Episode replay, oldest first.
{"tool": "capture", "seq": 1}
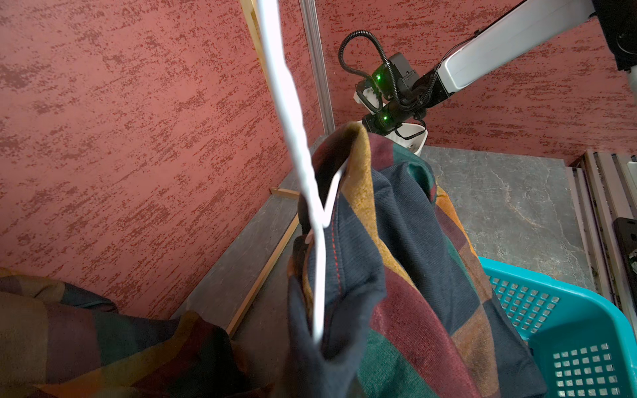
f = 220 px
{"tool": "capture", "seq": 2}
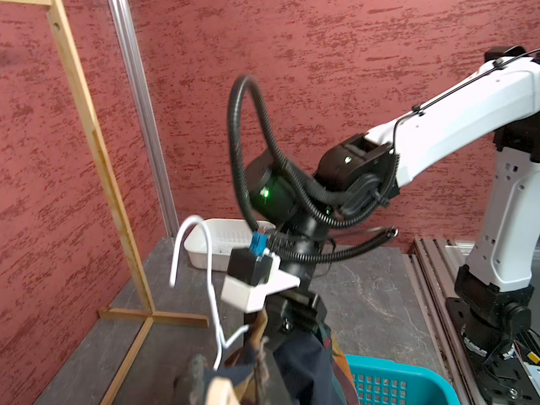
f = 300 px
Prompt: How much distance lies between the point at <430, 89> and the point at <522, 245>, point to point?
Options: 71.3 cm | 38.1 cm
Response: 38.1 cm

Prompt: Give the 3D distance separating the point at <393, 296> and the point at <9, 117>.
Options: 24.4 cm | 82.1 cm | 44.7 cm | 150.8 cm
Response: 82.1 cm

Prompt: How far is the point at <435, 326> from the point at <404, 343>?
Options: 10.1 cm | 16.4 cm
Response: 10.1 cm

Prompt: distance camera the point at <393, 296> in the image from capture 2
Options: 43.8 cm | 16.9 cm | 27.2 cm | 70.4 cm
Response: 70.4 cm

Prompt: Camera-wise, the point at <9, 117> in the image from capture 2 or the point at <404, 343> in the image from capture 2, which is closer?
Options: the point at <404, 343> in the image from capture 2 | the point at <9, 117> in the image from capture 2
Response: the point at <9, 117> in the image from capture 2

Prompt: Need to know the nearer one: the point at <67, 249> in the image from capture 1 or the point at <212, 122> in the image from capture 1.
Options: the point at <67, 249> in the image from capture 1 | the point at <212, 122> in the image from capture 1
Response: the point at <67, 249> in the image from capture 1

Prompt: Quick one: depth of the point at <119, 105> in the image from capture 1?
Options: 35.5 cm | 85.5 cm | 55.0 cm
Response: 35.5 cm

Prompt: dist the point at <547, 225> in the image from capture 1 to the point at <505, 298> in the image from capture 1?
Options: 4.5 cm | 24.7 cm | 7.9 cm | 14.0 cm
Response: 24.7 cm

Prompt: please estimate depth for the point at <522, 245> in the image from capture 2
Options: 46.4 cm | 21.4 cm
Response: 46.4 cm

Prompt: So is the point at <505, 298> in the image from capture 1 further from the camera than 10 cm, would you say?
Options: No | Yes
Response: Yes

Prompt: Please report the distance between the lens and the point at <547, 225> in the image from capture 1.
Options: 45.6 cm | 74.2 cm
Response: 45.6 cm

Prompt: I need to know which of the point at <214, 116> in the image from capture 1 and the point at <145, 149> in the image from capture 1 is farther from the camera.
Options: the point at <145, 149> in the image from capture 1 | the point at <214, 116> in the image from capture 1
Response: the point at <214, 116> in the image from capture 1

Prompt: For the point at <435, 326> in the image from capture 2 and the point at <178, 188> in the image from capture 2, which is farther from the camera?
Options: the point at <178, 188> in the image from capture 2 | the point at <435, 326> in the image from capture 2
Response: the point at <178, 188> in the image from capture 2

